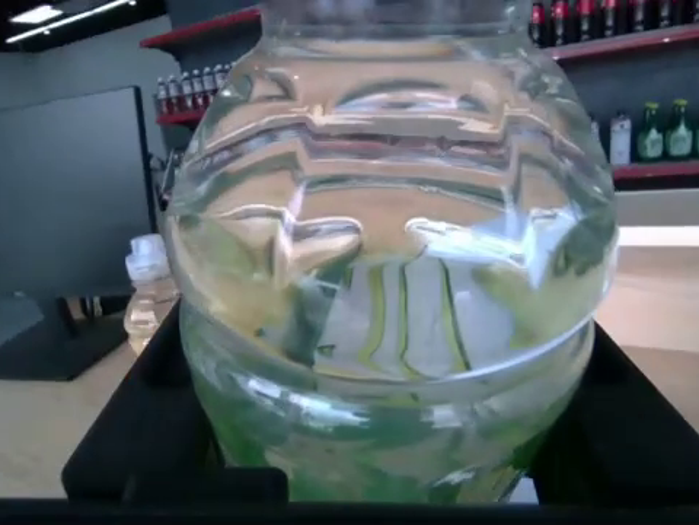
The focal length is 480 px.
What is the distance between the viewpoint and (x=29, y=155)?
0.70 m

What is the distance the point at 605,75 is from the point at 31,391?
2003 mm

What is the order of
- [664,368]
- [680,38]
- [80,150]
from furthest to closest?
[680,38] > [80,150] > [664,368]

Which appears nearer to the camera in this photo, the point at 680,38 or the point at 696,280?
the point at 696,280

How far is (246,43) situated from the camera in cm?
203.6

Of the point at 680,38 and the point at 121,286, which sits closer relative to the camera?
the point at 121,286

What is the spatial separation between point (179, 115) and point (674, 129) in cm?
202.0

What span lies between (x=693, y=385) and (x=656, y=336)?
0.08 metres

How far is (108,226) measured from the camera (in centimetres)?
67.2

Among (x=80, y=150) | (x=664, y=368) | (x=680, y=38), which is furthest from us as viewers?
(x=680, y=38)

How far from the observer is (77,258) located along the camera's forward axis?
2.327ft

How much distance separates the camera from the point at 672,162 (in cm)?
174.1

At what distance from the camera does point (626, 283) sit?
0.54 m

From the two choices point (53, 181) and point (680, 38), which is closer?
point (53, 181)

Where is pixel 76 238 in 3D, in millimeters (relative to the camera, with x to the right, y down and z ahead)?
(-412, -36, 702)

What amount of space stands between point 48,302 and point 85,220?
7.98 inches

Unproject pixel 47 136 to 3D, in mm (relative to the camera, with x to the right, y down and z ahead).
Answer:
(-449, -187, 687)

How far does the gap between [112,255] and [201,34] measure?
1.59 metres

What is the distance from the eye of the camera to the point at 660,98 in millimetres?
1757

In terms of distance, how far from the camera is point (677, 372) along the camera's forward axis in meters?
0.50

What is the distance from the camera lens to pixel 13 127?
2.298ft

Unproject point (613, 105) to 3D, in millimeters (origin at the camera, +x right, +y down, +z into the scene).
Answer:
(997, -592, 1822)

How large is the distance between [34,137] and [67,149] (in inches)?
2.60
